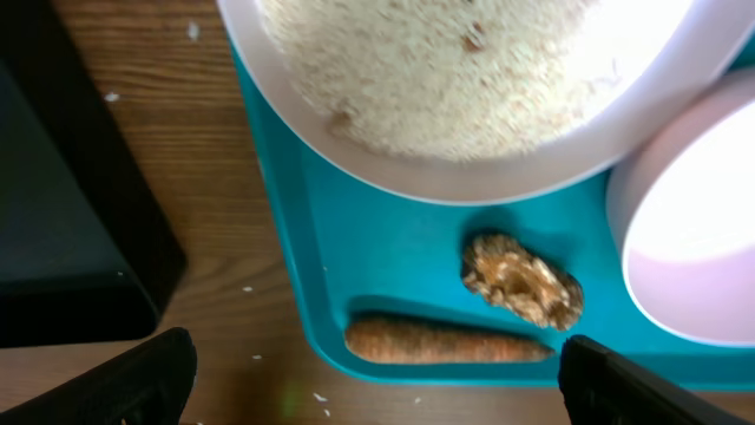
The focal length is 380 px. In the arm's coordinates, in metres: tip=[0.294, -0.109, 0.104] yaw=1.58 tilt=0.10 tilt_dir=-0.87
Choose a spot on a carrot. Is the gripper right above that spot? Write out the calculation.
Carrot: at (394, 340)
Going straight down, the gripper lands at: (392, 189)
Error right in the image ≈ 0.004 m
Error up in the image ≈ -0.104 m
Image right, in the arm's axes = (cos(yaw), sin(yaw)) = (cos(1.58), sin(1.58)) = (-0.009, 1.000)
Image up, in the arm's axes = (-sin(yaw), cos(yaw)) = (-1.000, -0.009)
Move = error right × image right + error up × image up = 0.004 × (-0.009, 1.000) + (-0.104) × (-1.000, -0.009) = (0.104, 0.005) m
Goal = tip + move = (0.294, -0.109) + (0.104, 0.005) = (0.398, -0.104) m
Length of the move = √(0.104² + 0.005²) = 0.104 m
Lined up (within 0.02 m)? 0.104 ≥ 0.02, so no
